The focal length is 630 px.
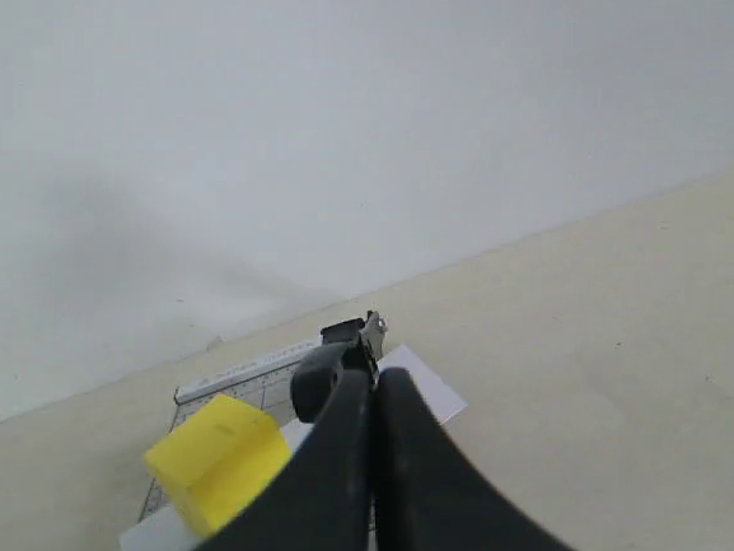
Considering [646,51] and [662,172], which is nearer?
[646,51]

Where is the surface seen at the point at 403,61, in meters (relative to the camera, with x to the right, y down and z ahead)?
(0.034, -0.197, 0.569)

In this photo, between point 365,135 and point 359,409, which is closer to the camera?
point 359,409

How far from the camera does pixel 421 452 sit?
8.7cm

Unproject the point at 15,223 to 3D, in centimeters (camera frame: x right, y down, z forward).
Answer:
(-34.4, -5.2, 62.5)

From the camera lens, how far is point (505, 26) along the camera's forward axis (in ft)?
1.83

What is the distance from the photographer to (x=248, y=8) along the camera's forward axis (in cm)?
54.2

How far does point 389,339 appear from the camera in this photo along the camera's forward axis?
0.59 m

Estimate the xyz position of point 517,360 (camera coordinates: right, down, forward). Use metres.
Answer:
(0.117, 0.066, 0.493)

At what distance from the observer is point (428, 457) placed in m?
0.09

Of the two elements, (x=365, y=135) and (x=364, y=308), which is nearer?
(x=365, y=135)

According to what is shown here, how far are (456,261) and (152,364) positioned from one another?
354 mm

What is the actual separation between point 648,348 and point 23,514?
20.78 inches

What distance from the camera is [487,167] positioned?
0.62 meters

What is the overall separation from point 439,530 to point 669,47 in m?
0.62

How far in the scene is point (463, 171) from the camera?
2.040 feet

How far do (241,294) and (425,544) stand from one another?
624 millimetres

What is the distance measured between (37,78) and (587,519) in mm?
558

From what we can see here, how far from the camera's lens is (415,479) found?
0.264 feet

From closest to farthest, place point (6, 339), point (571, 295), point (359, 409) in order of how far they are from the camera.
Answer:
point (359, 409) → point (571, 295) → point (6, 339)

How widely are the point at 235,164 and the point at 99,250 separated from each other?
16.8 centimetres

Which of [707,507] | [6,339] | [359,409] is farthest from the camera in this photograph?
[6,339]

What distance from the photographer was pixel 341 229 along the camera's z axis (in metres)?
0.65
